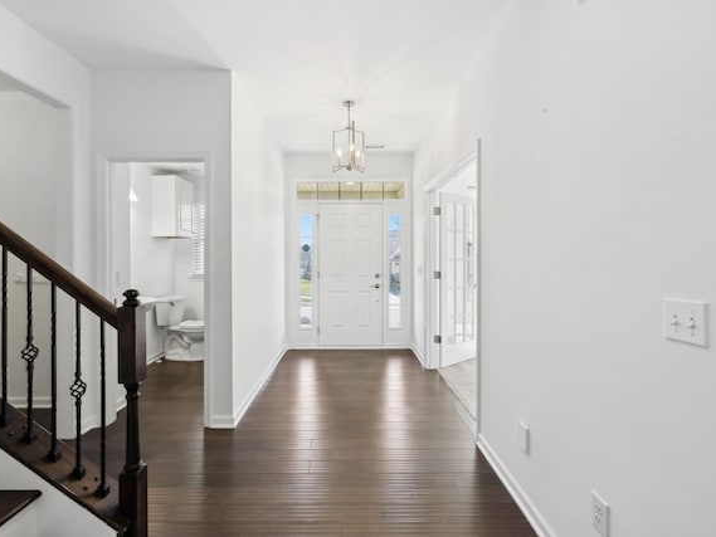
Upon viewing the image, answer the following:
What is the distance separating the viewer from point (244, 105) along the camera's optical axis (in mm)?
3677

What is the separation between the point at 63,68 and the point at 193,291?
336 centimetres

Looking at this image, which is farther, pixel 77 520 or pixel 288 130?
pixel 288 130

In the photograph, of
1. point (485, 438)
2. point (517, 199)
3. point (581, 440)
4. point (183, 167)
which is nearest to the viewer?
point (581, 440)

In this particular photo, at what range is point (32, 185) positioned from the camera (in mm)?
3349

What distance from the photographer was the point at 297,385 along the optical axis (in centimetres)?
430

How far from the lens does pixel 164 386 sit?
4263mm

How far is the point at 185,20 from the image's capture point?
257 cm

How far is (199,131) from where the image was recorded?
3.24 metres

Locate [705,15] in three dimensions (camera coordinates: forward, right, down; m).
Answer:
(1.12, 0.88, -0.64)

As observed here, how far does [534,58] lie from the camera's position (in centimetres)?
211

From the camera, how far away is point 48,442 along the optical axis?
1880 mm

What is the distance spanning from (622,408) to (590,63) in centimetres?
122

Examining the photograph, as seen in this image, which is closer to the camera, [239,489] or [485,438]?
[239,489]

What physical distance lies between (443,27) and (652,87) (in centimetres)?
172

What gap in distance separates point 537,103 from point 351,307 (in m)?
4.23

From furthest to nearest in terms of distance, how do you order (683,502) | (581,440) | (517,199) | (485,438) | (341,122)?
(341,122) > (485,438) > (517,199) > (581,440) > (683,502)

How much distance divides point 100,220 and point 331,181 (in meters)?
3.23

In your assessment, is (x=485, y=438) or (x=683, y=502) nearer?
(x=683, y=502)

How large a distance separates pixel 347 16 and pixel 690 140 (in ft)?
6.75

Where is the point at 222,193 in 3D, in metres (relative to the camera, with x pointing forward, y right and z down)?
(3.23, -1.02, -0.56)

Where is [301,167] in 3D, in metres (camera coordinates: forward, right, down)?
(5.84, -0.76, -1.35)

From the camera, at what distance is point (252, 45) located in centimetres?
291
